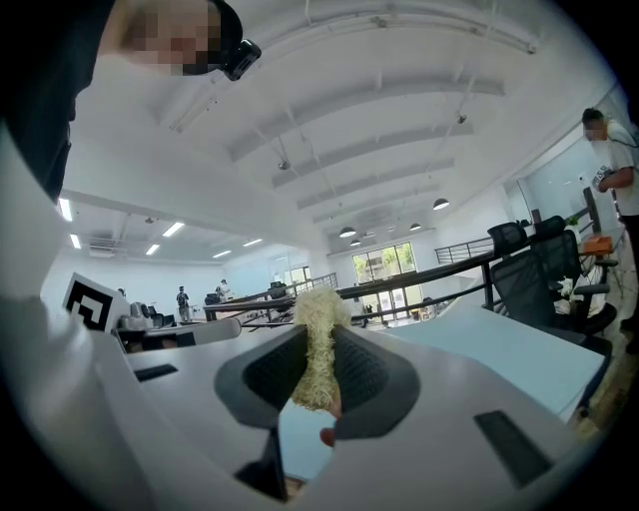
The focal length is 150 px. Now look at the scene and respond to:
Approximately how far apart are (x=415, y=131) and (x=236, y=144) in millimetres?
3857

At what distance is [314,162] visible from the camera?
129.39 inches

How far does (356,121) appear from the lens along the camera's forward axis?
2297 millimetres

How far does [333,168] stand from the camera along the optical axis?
358.6 cm

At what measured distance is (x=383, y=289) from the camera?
3.365ft

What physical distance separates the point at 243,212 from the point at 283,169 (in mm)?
1261

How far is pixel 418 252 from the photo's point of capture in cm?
593.0

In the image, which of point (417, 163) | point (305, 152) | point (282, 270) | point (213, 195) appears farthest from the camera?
point (282, 270)

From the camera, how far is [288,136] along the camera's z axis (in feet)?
7.698

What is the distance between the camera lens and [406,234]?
611.9 cm

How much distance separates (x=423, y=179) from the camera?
426.3cm

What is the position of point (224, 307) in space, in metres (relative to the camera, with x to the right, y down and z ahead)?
(-1.086, 0.670, 1.468)

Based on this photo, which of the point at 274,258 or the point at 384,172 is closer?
the point at 384,172

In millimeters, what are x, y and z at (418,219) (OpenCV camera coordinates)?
(4524, -1374, 6036)

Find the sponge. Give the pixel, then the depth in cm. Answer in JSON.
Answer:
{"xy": [319, 344], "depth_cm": 9.5}

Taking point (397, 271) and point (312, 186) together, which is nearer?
point (312, 186)

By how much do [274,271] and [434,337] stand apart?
221.31 inches

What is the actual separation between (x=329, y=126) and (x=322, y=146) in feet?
1.742
